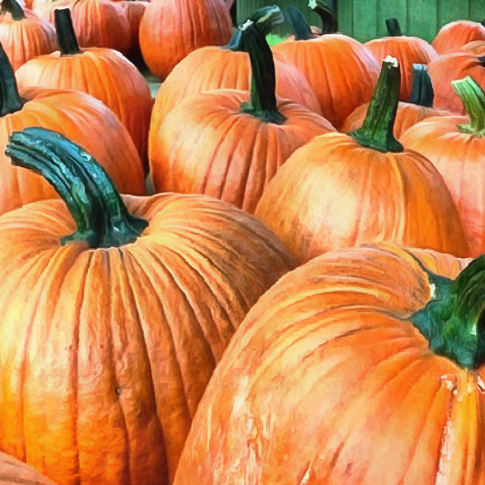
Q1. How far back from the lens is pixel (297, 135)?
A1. 148.9 cm.

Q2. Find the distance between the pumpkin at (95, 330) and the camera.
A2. 106.3 cm.

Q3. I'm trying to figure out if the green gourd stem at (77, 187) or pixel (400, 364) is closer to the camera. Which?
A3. Pixel (400, 364).

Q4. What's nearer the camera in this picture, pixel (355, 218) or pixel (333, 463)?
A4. Pixel (333, 463).

